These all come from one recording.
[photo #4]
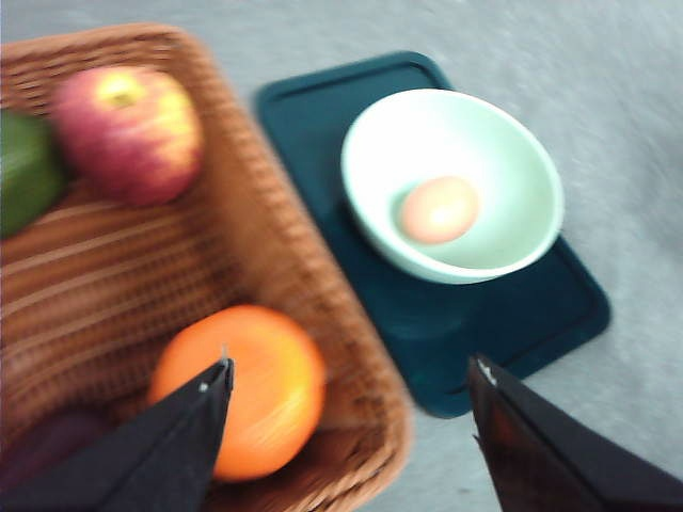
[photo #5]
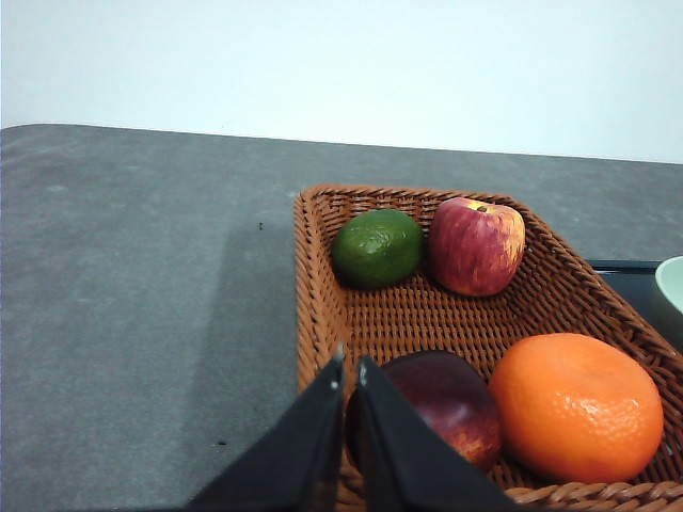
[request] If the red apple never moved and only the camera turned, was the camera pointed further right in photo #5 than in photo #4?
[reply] no
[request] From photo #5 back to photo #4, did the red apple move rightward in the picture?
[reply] no
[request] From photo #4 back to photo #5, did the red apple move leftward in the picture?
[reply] no
